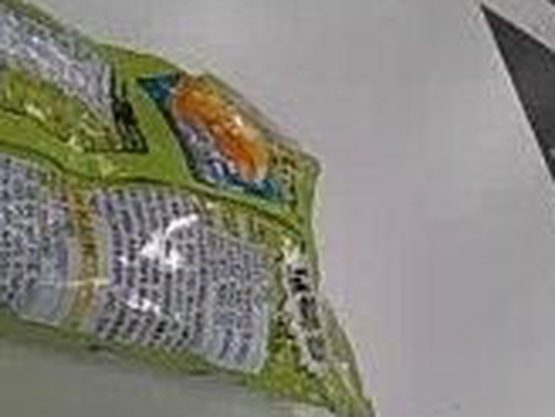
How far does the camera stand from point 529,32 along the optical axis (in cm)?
354.1

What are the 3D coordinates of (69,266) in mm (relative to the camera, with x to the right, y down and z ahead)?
(-62, 17, 213)

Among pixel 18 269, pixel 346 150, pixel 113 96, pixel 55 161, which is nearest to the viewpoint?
pixel 18 269

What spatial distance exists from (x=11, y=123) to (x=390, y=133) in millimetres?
309

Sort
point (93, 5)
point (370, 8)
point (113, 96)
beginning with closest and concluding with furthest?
1. point (113, 96)
2. point (93, 5)
3. point (370, 8)

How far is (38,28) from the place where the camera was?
0.873ft

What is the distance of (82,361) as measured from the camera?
0.254 meters

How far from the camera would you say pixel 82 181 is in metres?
0.236

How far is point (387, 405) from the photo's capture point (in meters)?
0.342

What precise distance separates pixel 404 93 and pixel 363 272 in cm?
19.8

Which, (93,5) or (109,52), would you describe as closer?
(109,52)

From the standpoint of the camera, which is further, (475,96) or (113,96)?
(475,96)

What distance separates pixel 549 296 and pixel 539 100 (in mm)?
2780

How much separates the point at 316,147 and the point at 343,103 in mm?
63

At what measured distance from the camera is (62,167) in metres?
0.234

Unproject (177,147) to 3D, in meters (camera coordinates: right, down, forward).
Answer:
(-0.038, -0.022, 0.273)

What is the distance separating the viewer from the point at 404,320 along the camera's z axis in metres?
0.387

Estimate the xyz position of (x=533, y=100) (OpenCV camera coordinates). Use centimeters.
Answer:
(100.8, -42.6, 305.7)

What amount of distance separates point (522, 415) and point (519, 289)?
9.8 cm

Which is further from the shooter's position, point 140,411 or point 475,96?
point 475,96

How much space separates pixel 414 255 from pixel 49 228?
0.842 feet

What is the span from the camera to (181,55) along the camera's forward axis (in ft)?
1.315

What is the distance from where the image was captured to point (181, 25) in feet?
1.369
